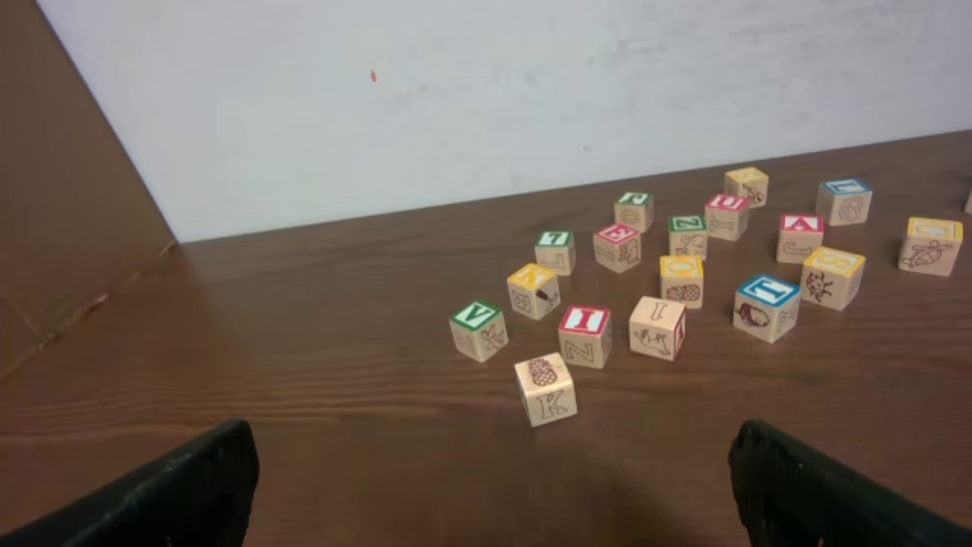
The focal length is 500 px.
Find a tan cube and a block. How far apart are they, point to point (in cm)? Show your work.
Tan cube: at (933, 240), depth ≈ 34.4 cm
Block: at (767, 295), depth ≈ 32.5 cm
Difference in the image plane ≈ 13.4 cm
Depth difference = 34.4 - 32.5 = 1.9 cm
Straight-line distance = √(difference in the image plane² + depth difference²) = √(13.4² + 1.9²) = 13.5 cm
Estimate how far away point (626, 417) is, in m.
0.301
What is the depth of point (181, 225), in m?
0.685
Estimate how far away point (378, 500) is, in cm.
28.3
